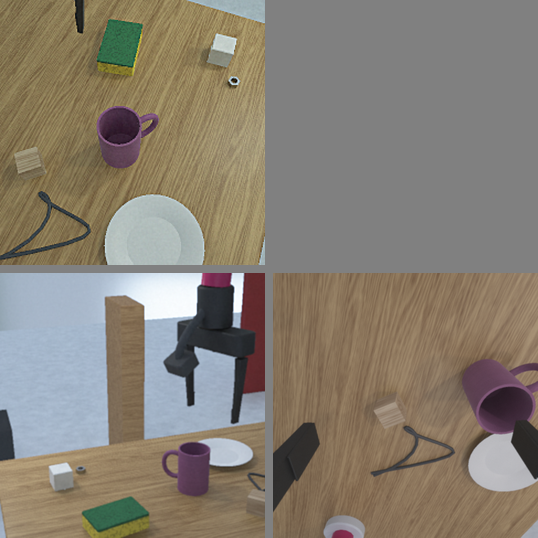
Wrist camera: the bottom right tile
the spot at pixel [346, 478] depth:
44 centimeters
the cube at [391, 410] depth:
32 centimeters
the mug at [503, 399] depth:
31 centimeters
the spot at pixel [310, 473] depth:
44 centimeters
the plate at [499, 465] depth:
40 centimeters
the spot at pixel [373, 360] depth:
32 centimeters
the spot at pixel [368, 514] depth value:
49 centimeters
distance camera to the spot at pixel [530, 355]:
31 centimeters
